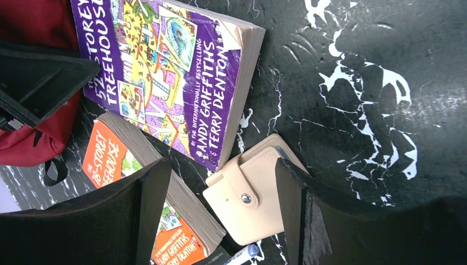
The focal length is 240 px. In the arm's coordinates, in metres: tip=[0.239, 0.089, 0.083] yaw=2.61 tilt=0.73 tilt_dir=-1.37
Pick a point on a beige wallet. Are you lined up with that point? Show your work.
Beige wallet: at (240, 192)
Going straight down, the gripper lands at: (266, 129)
Offset right in the picture ≈ -0.014 m
Offset up in the picture ≈ -0.056 m
Picture right, in the arm's axes = (cos(yaw), sin(yaw)) = (cos(2.61), sin(2.61)) = (-0.862, 0.507)
Picture up, in the arm's axes = (-sin(yaw), cos(yaw)) = (-0.507, -0.862)
Move = offset right * picture right + offset up * picture up = -0.014 * (-0.862, 0.507) + (-0.056) * (-0.507, -0.862) = (0.040, 0.041) m
Goal = tip + move = (0.239, 0.089) + (0.040, 0.041) = (0.279, 0.130) m
Distance to move = sqrt(0.040^2 + 0.041^2) = 0.057 m
Lined up (within 0.02 m)? 0.057 >= 0.02, so no
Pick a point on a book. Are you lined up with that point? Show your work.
Book: at (174, 51)
Going straight down, the gripper lands at: (266, 129)
Offset right in the picture ≈ -0.073 m
Offset up in the picture ≈ 0.065 m
Picture right, in the arm's axes = (cos(yaw), sin(yaw)) = (cos(2.61), sin(2.61)) = (-0.862, 0.507)
Picture up, in the arm's axes = (-sin(yaw), cos(yaw)) = (-0.507, -0.862)
Move = offset right * picture right + offset up * picture up = -0.073 * (-0.862, 0.507) + 0.065 * (-0.507, -0.862) = (0.030, -0.093) m
Goal = tip + move = (0.239, 0.089) + (0.030, -0.093) = (0.269, -0.004) m
Distance to move = sqrt(0.030^2 + (-0.093)^2) = 0.098 m
Lined up (within 0.02 m)? 0.098 >= 0.02, so no
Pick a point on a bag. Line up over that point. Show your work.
Bag: at (36, 20)
Going straight down, the gripper lands at: (266, 129)
Offset right in the picture ≈ -0.244 m
Offset up in the picture ≈ 0.095 m
Picture right, in the arm's axes = (cos(yaw), sin(yaw)) = (cos(2.61), sin(2.61)) = (-0.862, 0.507)
Picture up, in the arm's axes = (-sin(yaw), cos(yaw)) = (-0.507, -0.862)
Move = offset right * picture right + offset up * picture up = -0.244 * (-0.862, 0.507) + 0.095 * (-0.507, -0.862) = (0.162, -0.206) m
Goal = tip + move = (0.239, 0.089) + (0.162, -0.206) = (0.401, -0.117) m
Distance to move = sqrt(0.162^2 + (-0.206)^2) = 0.262 m
Already lined up (within 0.02 m)? 0.262 >= 0.02, so no
